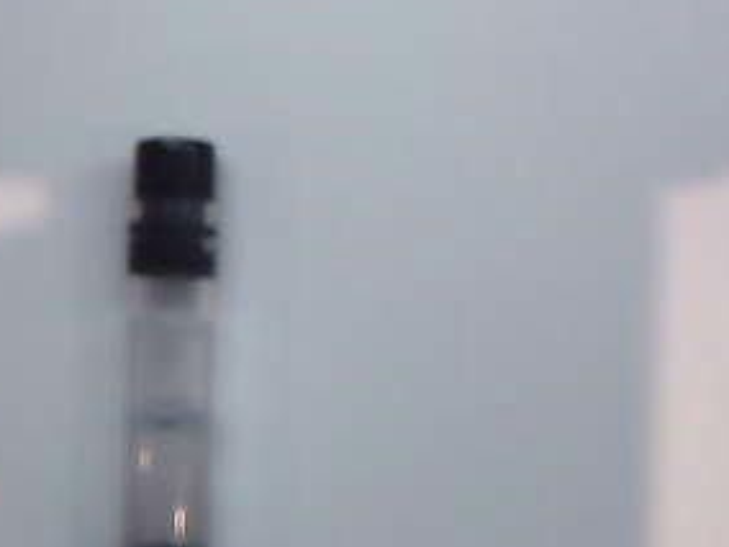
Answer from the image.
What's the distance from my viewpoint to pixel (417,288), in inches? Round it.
It's about 4 inches away.

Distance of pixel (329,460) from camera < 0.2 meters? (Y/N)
Y

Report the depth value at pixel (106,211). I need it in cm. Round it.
Looks like 10 centimeters.

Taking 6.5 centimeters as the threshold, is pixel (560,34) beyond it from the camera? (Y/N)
Y

